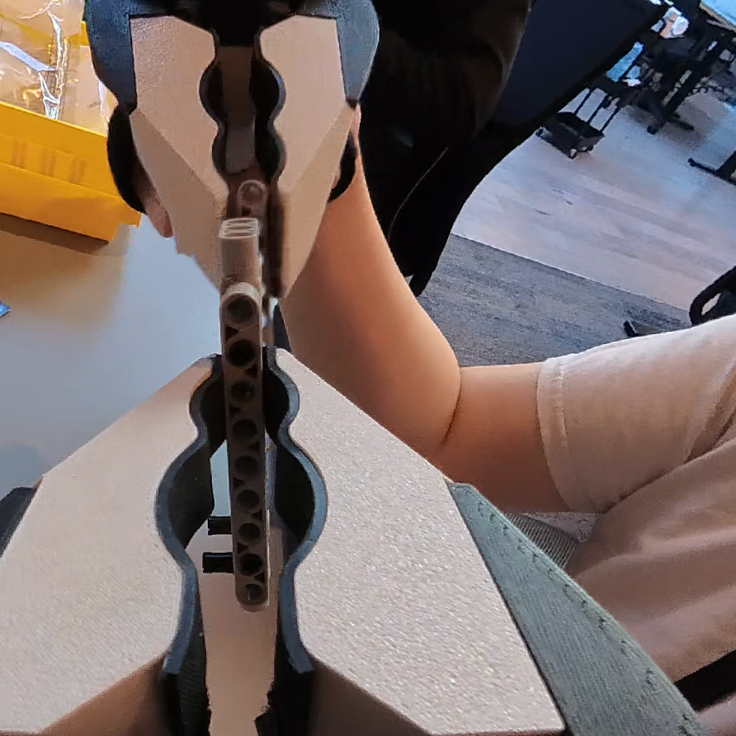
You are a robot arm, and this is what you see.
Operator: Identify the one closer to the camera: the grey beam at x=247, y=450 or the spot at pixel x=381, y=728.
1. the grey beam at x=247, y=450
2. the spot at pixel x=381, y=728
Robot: 2.
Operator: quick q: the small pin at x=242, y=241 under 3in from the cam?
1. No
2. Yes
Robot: 1.
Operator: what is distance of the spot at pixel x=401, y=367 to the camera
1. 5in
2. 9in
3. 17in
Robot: 3.
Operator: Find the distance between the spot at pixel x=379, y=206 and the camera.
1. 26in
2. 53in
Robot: 2.
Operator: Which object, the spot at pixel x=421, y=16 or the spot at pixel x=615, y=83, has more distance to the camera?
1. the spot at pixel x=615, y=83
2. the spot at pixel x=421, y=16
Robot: 1.
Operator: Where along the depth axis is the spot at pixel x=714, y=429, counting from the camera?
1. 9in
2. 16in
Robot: 2.
